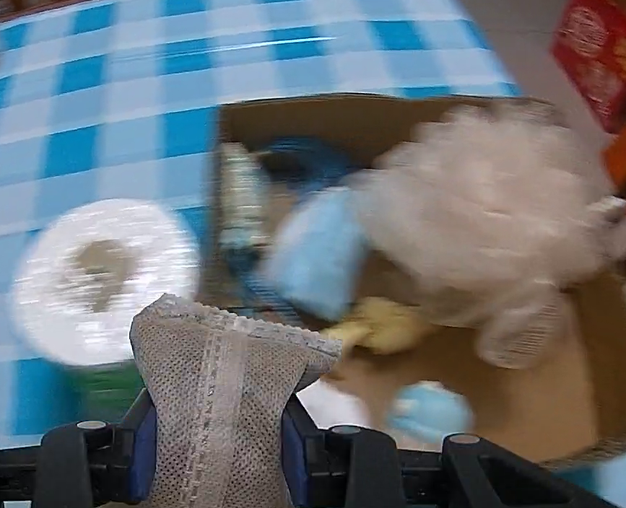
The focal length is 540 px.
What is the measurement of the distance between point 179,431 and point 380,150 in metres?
0.318

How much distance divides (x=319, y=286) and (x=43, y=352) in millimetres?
164

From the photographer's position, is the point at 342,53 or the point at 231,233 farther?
the point at 342,53

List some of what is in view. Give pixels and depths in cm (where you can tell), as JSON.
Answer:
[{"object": "cardboard box", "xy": [622, 363], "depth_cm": 28.8}, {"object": "beige mesh cloth", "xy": [222, 421]}, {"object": "white fluffy toy", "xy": [485, 211], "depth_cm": 26.3}, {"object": "toilet paper roll", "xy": [106, 283], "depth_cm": 25.6}, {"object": "checked tablecloth", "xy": [131, 74], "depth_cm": 49.2}]

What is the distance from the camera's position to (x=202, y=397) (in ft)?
0.397

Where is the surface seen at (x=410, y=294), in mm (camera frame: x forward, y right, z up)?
(323, 60, -24)

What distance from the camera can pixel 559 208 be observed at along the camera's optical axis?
0.857ft

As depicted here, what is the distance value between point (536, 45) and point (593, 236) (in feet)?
6.058

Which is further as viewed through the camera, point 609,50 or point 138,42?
point 609,50

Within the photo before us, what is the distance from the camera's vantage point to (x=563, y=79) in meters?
1.699

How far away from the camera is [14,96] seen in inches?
18.89

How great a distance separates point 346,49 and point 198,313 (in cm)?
44.9

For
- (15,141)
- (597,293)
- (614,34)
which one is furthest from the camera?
(614,34)

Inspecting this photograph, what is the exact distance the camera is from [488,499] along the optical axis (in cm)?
7.2

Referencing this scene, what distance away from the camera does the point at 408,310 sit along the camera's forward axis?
1.055 ft

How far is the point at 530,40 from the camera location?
5.944 ft

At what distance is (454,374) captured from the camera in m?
0.325

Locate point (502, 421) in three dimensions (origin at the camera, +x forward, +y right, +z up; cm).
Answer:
(31.0, 12.1, -10.1)
